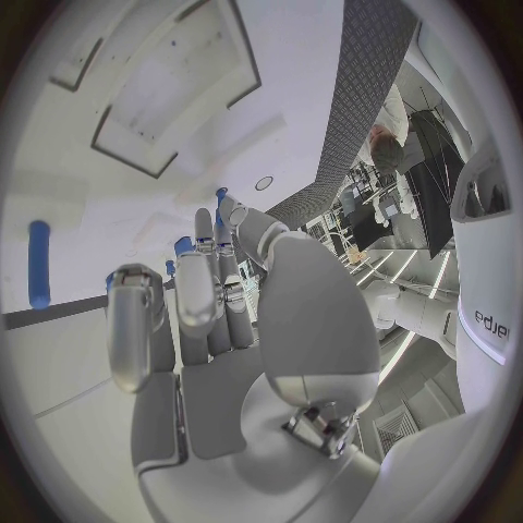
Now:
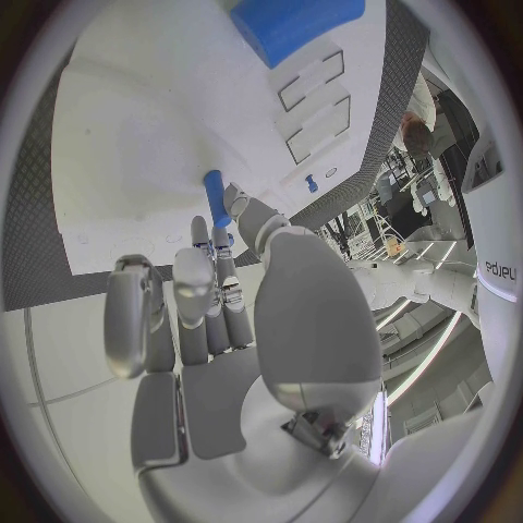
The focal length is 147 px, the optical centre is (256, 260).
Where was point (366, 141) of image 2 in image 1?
[322, 138]
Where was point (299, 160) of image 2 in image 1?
[160, 171]
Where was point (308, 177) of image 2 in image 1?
[220, 192]
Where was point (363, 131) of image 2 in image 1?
[315, 118]
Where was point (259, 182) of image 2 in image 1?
[132, 209]
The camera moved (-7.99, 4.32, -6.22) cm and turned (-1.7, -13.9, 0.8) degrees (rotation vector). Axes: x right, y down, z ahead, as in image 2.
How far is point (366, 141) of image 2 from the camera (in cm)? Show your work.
Match in image 1: (322, 138)
Lens distortion: too large to triangulate
Depth ≈ 17.0 cm
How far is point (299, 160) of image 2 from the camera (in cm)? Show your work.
Match in image 1: (160, 171)
Lens distortion: too large to triangulate
Depth ≈ 13.6 cm
